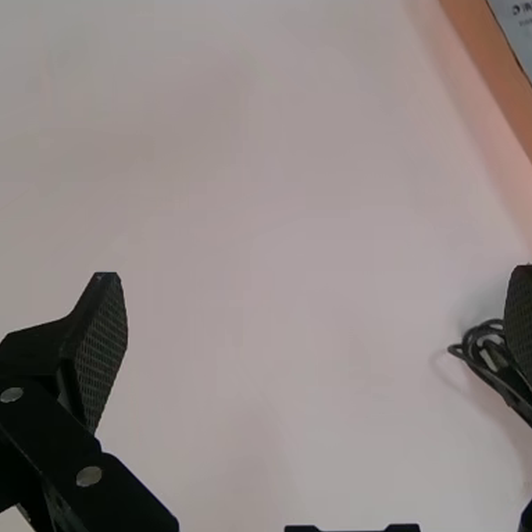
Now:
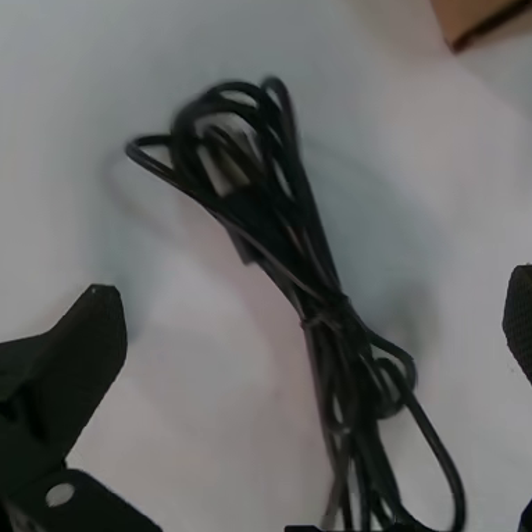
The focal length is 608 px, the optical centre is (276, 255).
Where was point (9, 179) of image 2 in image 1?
[394, 379]
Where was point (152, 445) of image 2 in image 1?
[468, 524]
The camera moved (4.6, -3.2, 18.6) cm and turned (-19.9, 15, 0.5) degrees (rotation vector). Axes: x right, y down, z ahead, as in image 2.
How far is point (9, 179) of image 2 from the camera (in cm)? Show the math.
Same point in image 1: (394, 379)
Lens distortion: small
Corrected for the turn = (394, 379) rotated by (19.9, -15, -0.5) degrees = (232, 164)
Parallax in x = 232 - 9 = 223 px
Pixels from centre = 232 - 276 = -44 px
Depth = (focal length * move right - pixels from centre * move ahead) / parallax = (608 * 4.6 - (-44) * 18.6) / 223 = (2796.8 - (-818.4)) / 223 = 3615.2 / 223 = 16.2 cm
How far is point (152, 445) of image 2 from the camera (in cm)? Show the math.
Same point in image 1: (468, 524)
Lens distortion: small
Corrected for the turn = (468, 524) rotated by (19.9, -15, -0.5) degrees = (294, 289)
Parallax in y = 289 - 445 = -156 px
Pixels from centre = 289 - 255 = 34 px
Depth = (focal length * move down - pixels from centre * move ahead) / parallax = (608 * (-3.2) - 34 * 18.6) / (-156) = (-1945.6 - 632.4) / (-156) = -2578 / (-156) = 16.5 cm
